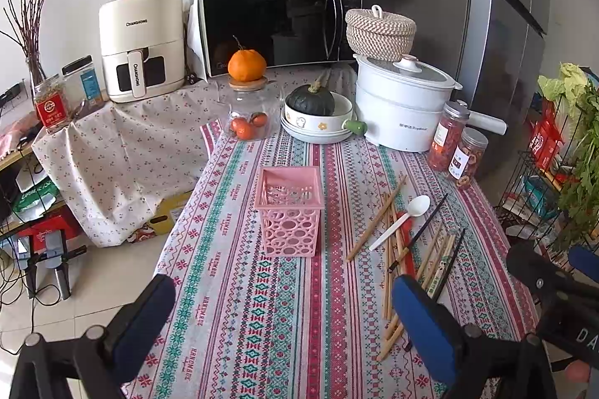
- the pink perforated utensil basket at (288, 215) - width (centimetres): 7.0
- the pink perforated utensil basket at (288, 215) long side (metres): 0.118
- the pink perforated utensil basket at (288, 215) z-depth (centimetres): 28.5
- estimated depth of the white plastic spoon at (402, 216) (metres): 0.375
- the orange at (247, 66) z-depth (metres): 0.460
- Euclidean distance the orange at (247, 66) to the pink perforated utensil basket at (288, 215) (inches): 13.6
